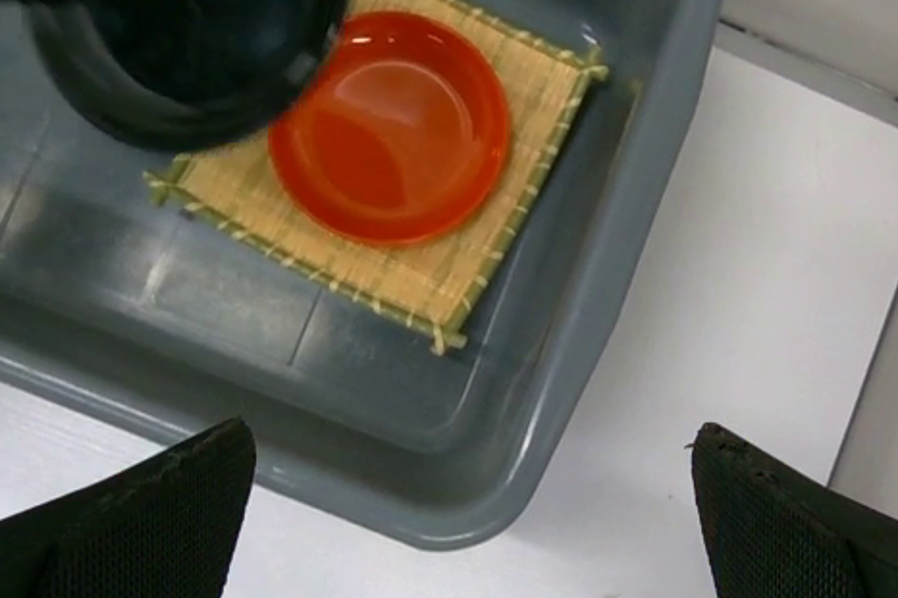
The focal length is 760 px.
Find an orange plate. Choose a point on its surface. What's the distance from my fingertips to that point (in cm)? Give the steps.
Where the fingertips would meet: pixel (470, 435), depth: about 14.9 cm
Orange plate: pixel (392, 149), depth: about 49.0 cm
Forward = object depth - fingertip depth = 49.0 - 14.9 = 34.1 cm
Right of the fingertips: about -6.5 cm
Down from the fingertips: about -14.1 cm
Straight-line distance = sqrt(forward^2 + right^2 + down^2) = sqrt(34.1^2 + (-6.5)^2 + (-14.1)^2) = 37.5 cm
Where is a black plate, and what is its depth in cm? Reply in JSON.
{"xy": [203, 24], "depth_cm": 32.6}
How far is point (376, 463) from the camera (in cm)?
40.8
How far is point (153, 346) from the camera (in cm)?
47.4
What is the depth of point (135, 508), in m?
0.102
